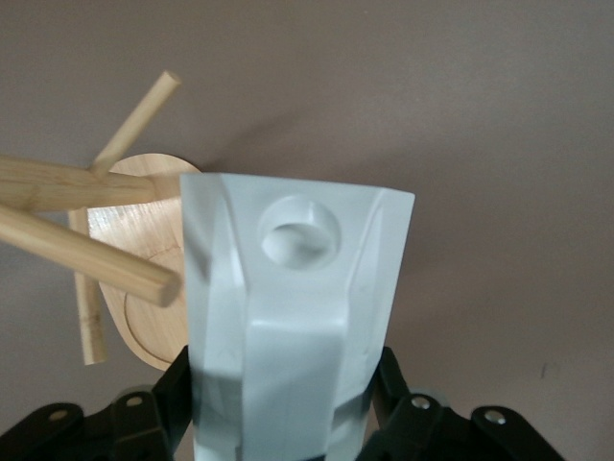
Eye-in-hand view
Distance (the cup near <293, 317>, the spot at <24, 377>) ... 0.387 m
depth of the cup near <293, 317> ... 0.095 m
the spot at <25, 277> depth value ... 0.342 m
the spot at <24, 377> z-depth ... 0.351 m
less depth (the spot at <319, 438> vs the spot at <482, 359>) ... the spot at <319, 438>
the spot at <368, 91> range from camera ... 0.377 m
